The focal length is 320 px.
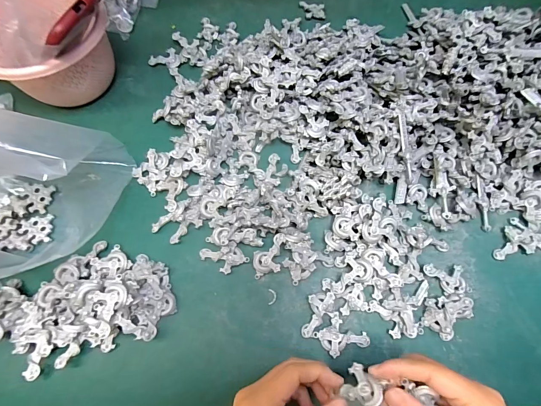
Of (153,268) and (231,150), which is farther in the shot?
(231,150)

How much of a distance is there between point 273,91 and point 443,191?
224 millimetres

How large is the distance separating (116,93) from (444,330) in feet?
1.56

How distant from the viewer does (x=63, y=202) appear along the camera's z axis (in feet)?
1.21

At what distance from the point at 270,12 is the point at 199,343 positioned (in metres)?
0.46

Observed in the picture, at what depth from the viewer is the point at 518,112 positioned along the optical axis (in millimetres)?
359

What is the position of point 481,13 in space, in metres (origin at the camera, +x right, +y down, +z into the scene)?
(0.241, -0.215, 0.355)

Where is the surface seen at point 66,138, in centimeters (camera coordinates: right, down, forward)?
(-21.9, -6.9, 34.8)

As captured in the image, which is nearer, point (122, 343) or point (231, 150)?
point (122, 343)

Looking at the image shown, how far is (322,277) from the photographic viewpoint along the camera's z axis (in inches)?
12.77

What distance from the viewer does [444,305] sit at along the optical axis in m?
0.29

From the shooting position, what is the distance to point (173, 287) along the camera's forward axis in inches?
12.88

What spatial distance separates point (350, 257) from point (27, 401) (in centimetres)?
32.7

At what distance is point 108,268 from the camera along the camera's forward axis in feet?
1.07

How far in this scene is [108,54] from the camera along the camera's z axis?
409mm

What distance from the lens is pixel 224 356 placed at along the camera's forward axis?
297 mm

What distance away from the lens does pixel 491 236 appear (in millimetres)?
332

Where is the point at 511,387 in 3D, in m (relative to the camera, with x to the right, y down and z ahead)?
(0.215, 0.164, 0.274)

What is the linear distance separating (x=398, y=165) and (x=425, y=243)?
0.294ft

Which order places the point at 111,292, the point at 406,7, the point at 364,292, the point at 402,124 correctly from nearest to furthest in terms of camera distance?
the point at 111,292
the point at 364,292
the point at 402,124
the point at 406,7

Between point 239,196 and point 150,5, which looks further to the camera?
point 150,5

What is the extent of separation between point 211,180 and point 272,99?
0.396 ft

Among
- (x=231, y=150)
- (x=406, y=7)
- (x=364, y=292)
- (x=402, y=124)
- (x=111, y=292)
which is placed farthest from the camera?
(x=406, y=7)
